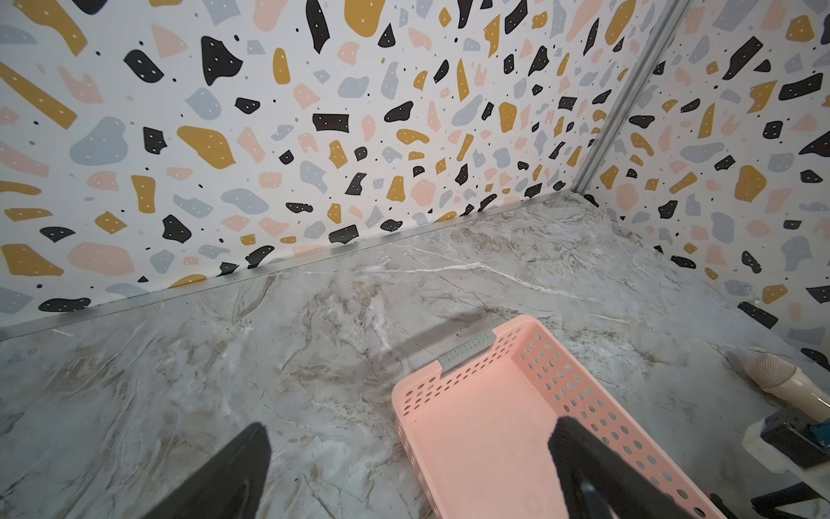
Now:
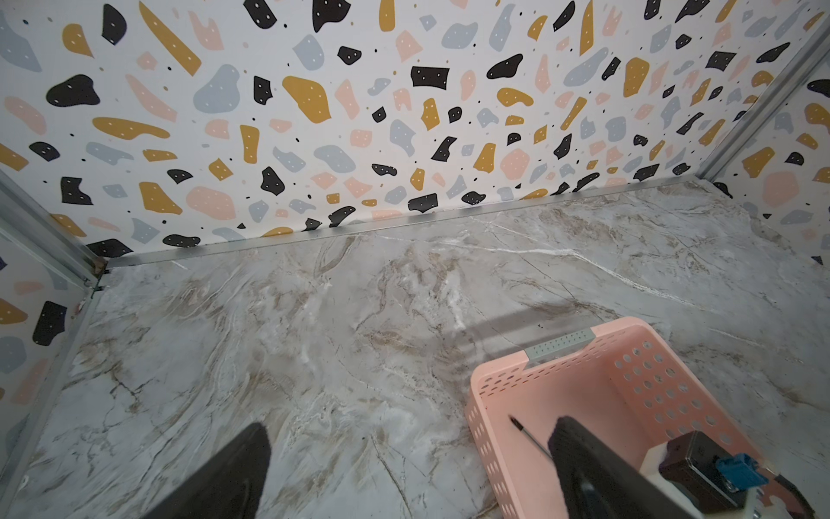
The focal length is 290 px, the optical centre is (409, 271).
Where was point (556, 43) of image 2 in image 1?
[438, 92]
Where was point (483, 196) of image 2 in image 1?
[400, 223]
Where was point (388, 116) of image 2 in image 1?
[296, 158]
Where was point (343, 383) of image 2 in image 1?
[270, 428]
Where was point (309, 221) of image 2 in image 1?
[224, 265]
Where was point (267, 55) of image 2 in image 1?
[157, 107]
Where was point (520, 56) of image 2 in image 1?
[411, 103]
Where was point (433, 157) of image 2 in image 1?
[347, 192]
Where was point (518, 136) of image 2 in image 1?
[421, 169]
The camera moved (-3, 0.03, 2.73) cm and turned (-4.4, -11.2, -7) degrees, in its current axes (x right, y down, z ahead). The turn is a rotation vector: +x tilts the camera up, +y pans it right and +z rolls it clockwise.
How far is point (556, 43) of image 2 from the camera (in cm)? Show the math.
Match in image 1: (438, 92)
Lens distortion: small, but non-square pixels can throw off triangulation
Estimated depth ≈ 39.2 cm
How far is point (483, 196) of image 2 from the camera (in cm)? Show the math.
Match in image 1: (400, 223)
Lens distortion: small
Corrected for the turn = (400, 223) rotated by (4.4, 11.2, 7) degrees = (465, 202)
Shift in x = 465 − 483 = -18 px
Pixels from centre = 465 − 409 = 56 px
Depth = (focal length × move right − pixels from centre × move ahead) ÷ shift = (290 × (-3) − 56 × 2.73) ÷ (-18) = (-870 − 152.88) ÷ (-18) = -1022.88 ÷ (-18) = 56.8 cm
